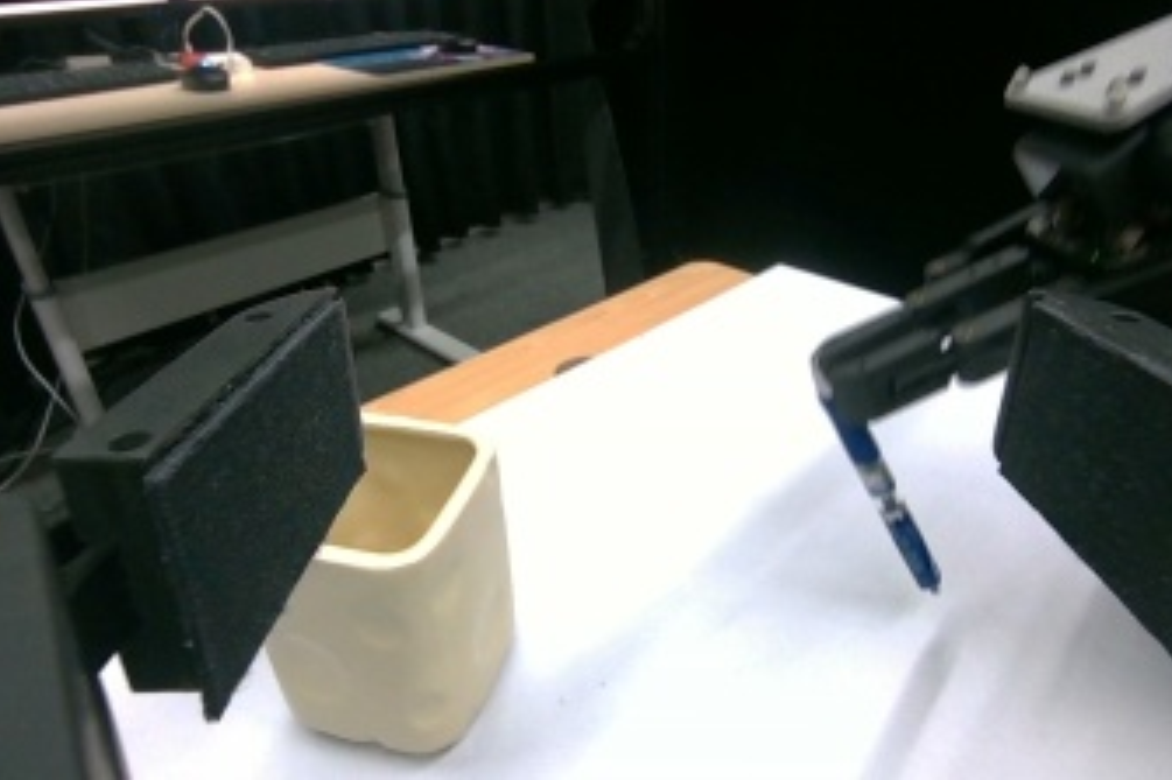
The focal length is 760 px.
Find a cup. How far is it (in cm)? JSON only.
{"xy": [393, 634], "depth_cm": 25.9}
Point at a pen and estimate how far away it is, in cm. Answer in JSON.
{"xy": [855, 435], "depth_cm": 28.7}
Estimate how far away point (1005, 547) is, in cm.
39.4
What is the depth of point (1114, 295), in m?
0.24
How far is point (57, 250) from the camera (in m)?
1.67
